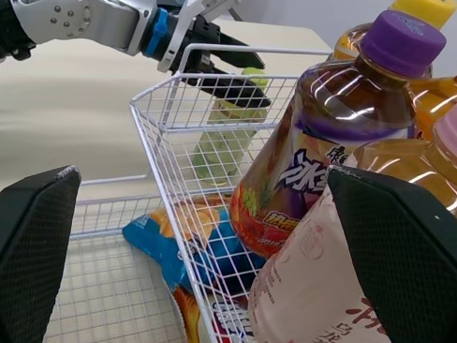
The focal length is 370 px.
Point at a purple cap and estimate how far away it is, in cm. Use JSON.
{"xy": [399, 42], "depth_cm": 15.1}
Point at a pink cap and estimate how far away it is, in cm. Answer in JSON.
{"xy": [455, 127], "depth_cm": 11.6}
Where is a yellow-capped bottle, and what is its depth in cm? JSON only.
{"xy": [420, 0], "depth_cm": 19.7}
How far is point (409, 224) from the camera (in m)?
0.069
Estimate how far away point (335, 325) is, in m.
0.149
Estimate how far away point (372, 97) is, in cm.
16.6
